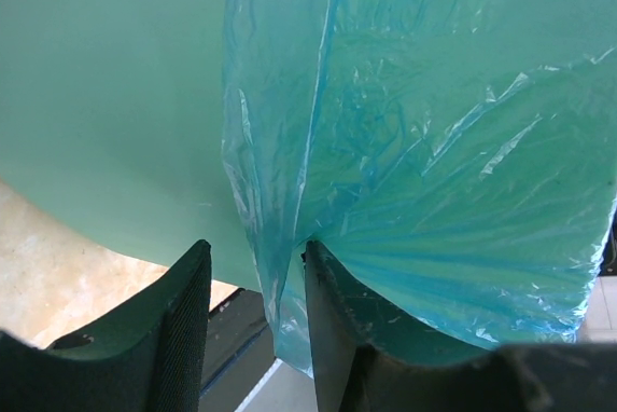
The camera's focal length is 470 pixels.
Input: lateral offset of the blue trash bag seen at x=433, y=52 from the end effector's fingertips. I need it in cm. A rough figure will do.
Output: 5 right
